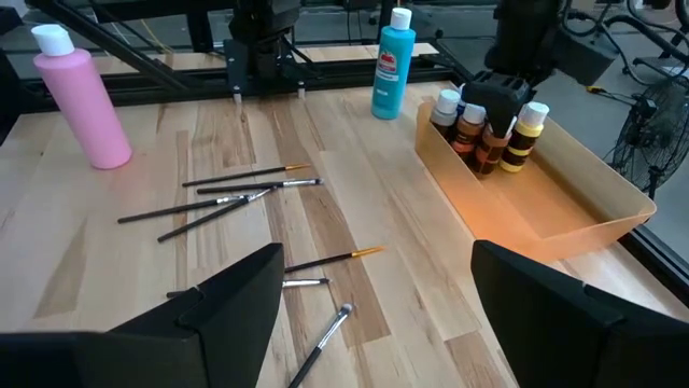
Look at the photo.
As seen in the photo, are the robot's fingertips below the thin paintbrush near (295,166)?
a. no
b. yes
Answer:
b
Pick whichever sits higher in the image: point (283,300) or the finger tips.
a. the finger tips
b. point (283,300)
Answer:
a
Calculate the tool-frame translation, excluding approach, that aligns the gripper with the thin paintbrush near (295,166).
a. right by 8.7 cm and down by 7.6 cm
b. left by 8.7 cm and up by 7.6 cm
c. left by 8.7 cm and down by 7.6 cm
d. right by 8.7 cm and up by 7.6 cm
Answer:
c
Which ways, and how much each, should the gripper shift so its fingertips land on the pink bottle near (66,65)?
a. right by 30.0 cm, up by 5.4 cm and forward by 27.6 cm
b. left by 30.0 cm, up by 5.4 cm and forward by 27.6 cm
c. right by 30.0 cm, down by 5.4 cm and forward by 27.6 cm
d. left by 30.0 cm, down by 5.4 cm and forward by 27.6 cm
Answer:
b
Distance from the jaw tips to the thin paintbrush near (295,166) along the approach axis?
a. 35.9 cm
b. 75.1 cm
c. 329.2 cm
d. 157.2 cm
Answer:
a
